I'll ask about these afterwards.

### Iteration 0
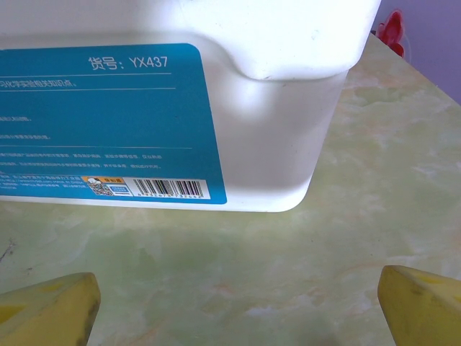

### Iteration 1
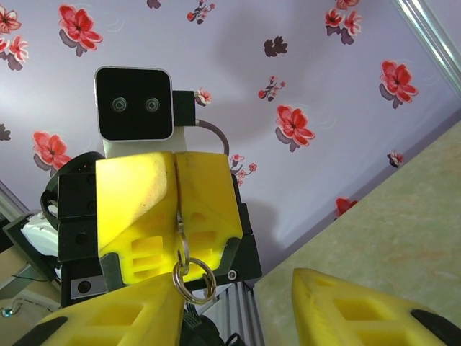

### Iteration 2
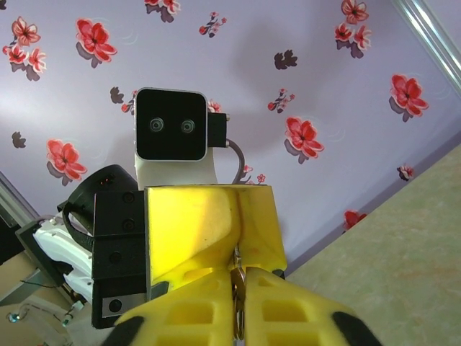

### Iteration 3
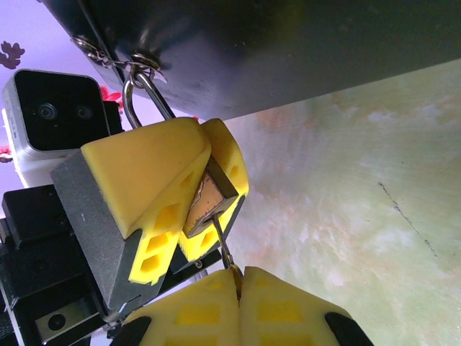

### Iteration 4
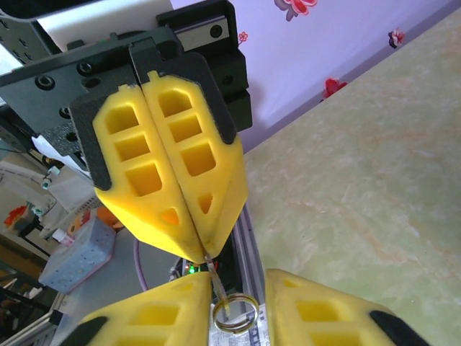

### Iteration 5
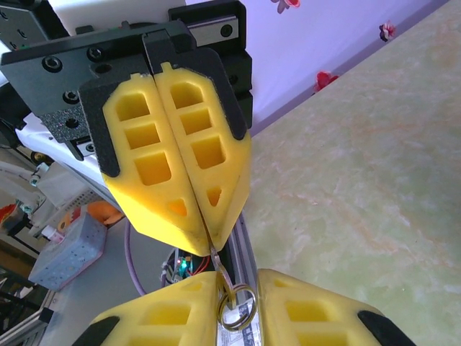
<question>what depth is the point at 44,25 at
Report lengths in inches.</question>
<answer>7.0</answer>
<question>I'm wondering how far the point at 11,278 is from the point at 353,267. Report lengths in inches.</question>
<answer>129.1</answer>
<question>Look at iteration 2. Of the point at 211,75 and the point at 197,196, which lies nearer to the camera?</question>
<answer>point at 197,196</answer>
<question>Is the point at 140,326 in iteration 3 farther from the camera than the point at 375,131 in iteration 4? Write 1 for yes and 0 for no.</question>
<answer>0</answer>
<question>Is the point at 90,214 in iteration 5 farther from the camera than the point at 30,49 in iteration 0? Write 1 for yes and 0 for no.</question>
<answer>1</answer>
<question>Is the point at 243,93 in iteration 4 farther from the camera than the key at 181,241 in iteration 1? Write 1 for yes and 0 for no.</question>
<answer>1</answer>
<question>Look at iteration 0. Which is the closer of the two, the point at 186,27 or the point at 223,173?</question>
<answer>point at 186,27</answer>
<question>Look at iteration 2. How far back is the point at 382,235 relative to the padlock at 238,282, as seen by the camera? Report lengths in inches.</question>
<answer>17.8</answer>
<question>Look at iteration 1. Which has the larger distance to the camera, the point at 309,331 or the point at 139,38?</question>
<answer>point at 139,38</answer>
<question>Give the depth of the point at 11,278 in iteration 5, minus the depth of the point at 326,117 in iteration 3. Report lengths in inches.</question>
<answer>95.2</answer>
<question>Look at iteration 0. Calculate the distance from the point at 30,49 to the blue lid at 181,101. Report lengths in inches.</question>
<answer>2.1</answer>
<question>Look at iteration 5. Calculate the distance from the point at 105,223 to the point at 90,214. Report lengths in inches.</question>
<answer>1.9</answer>
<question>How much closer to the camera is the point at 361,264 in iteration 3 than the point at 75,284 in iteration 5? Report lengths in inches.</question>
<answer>22.3</answer>
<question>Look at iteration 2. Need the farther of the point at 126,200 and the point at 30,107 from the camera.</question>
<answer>point at 30,107</answer>
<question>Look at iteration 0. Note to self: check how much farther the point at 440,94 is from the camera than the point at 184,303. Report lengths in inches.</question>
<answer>4.0</answer>
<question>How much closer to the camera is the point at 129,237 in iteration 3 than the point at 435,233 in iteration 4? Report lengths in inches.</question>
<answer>8.4</answer>
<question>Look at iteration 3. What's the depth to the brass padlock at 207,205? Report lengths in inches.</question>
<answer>3.7</answer>
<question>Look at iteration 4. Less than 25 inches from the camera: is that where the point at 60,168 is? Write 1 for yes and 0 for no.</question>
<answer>0</answer>
